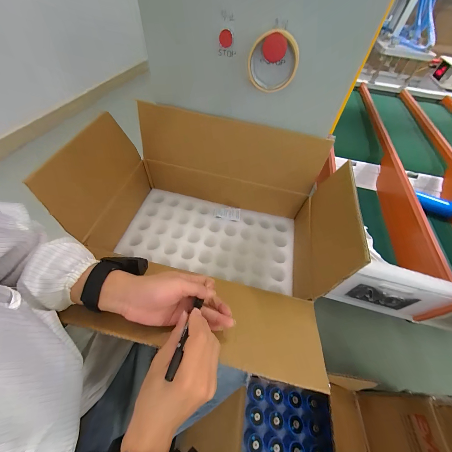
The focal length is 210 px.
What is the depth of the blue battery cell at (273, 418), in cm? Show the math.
Endpoints: (274, 409), (274, 429)
True span ≈ 5.4 cm
Span in the image = 429 − 409 = 20 px
Depth = focal length × true span ÷ span in the image = 210 × 5.4 ÷ 20 = 56.7 cm
